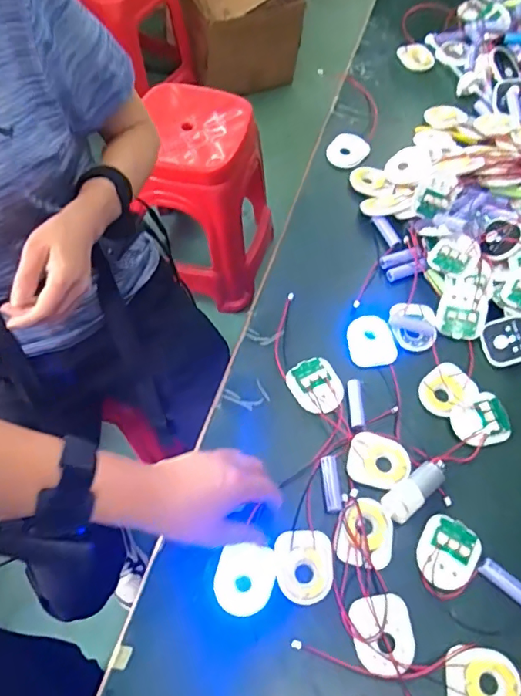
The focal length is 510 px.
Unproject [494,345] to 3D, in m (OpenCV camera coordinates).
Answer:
(0.253, -0.003, 0.555)

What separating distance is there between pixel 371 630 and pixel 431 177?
1.573 ft

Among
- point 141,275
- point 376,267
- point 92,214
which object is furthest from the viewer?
point 141,275

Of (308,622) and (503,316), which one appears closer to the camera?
(308,622)

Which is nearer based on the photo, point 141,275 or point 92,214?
point 92,214

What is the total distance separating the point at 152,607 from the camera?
43.2 cm

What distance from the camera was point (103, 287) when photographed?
71.5cm

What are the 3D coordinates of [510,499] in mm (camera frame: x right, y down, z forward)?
(237, 144, 487)

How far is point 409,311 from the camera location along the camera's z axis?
580 millimetres

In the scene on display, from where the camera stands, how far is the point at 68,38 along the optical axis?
1.648 ft

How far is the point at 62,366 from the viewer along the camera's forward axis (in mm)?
710

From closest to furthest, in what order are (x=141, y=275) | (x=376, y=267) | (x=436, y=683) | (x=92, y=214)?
(x=436, y=683), (x=92, y=214), (x=376, y=267), (x=141, y=275)

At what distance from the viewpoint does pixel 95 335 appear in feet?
2.34

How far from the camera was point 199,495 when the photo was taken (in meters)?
0.39

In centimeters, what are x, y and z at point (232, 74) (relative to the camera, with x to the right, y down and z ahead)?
(-10.1, -97.7, 183.7)

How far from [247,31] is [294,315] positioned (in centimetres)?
153.6

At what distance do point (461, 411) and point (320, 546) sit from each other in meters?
0.20

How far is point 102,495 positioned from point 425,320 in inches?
15.34

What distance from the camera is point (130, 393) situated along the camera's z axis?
739 mm

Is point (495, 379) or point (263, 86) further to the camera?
point (263, 86)

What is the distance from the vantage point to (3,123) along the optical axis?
48.8 cm

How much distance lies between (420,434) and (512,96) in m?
0.52

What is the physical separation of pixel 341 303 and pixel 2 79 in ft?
1.33
